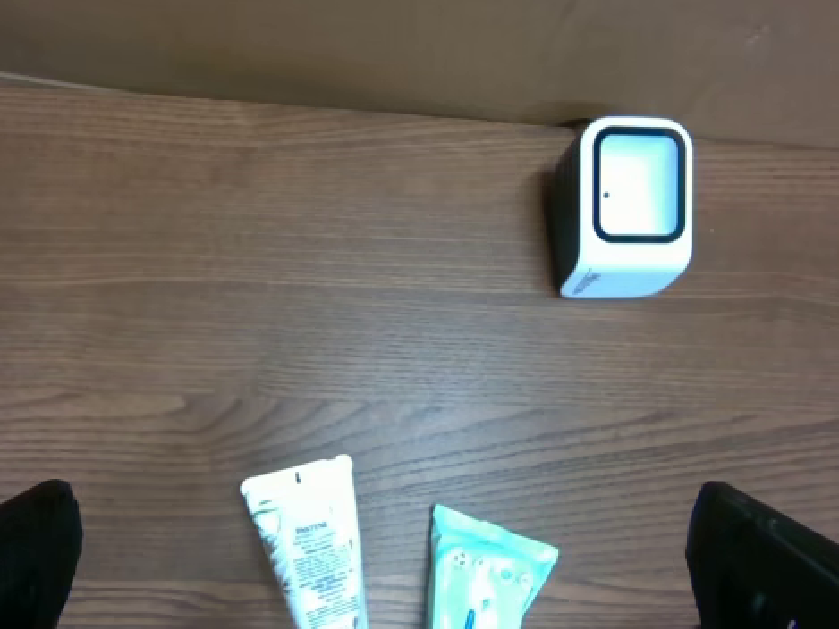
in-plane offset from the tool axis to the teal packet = right by 0.080 m; down by 0.253 m
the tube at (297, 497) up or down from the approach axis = down
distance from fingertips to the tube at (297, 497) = 0.306 m
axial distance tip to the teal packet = 0.202 m
